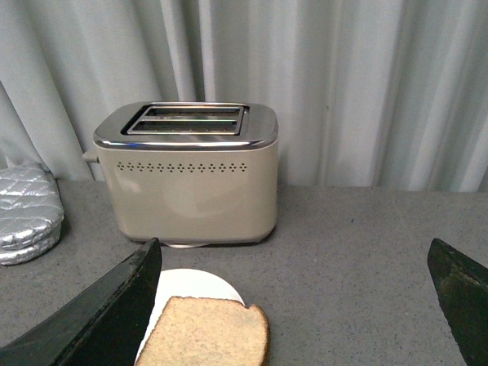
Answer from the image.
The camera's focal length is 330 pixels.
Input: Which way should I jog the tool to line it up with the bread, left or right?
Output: Left, that's it.
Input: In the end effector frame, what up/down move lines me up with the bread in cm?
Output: 26.2 cm down in the wrist view.
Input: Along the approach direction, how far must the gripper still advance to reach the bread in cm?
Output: The bread is 14.8 cm ahead.
